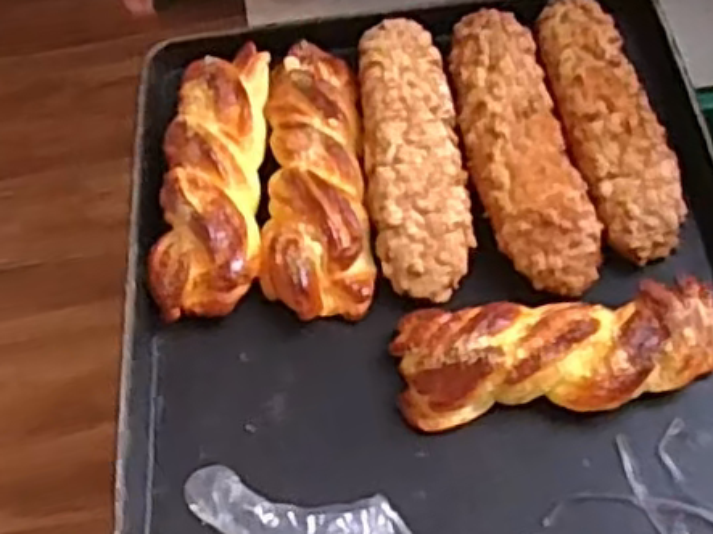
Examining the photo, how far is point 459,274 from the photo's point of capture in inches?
25.58

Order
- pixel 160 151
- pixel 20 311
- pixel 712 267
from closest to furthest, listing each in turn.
pixel 712 267 < pixel 160 151 < pixel 20 311

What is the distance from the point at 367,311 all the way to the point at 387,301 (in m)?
0.014

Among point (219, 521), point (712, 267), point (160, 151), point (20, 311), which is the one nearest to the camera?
point (219, 521)

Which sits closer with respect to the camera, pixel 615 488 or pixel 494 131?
pixel 615 488

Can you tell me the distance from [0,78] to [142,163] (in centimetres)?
125.1

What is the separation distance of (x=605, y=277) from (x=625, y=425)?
0.324 feet

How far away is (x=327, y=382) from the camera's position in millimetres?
638

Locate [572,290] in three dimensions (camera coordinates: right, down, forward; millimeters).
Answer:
(138, 15, 636)

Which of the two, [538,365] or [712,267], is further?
[712,267]

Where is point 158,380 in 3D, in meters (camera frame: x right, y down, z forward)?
(-0.128, 0.073, 0.646)

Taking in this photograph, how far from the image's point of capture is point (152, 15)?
1815 millimetres

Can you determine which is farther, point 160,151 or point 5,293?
point 5,293

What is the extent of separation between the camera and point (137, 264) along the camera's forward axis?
67.0cm

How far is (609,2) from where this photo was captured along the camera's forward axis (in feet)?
2.447

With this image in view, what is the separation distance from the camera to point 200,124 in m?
0.696

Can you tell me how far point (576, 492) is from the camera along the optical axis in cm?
58.5

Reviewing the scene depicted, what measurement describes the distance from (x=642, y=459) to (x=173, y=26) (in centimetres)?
143.9

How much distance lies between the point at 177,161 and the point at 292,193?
8.3 cm

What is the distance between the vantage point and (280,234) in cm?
66.0

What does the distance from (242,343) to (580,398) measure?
223 millimetres

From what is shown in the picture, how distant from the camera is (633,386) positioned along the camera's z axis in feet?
1.916

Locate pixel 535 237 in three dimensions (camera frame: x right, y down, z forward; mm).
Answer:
(113, -19, 627)
